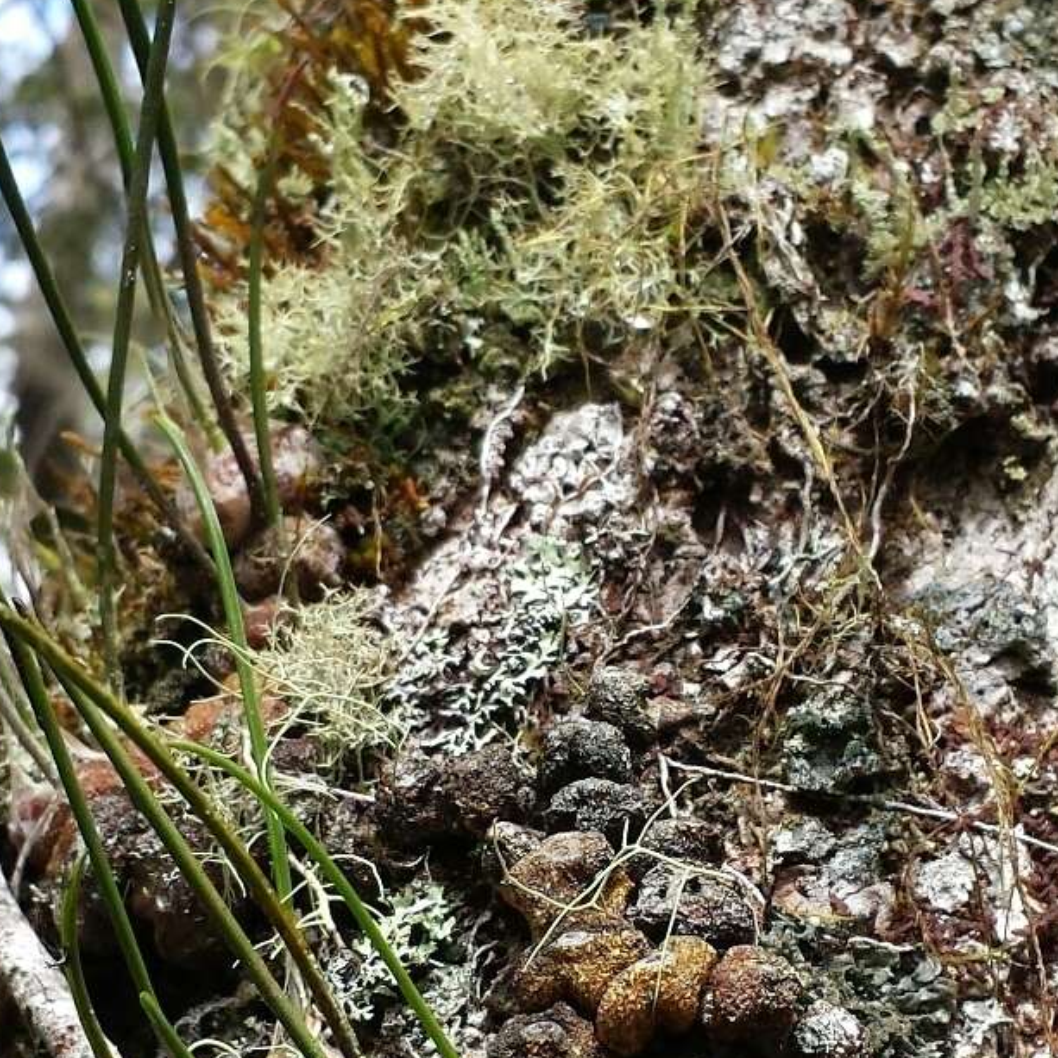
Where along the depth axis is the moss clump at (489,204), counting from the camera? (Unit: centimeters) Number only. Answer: 33.8
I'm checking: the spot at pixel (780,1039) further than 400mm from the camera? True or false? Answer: false
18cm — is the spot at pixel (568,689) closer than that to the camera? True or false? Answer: false
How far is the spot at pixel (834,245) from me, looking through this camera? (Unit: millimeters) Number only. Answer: 322
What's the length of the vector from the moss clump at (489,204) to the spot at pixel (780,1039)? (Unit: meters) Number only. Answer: 0.116
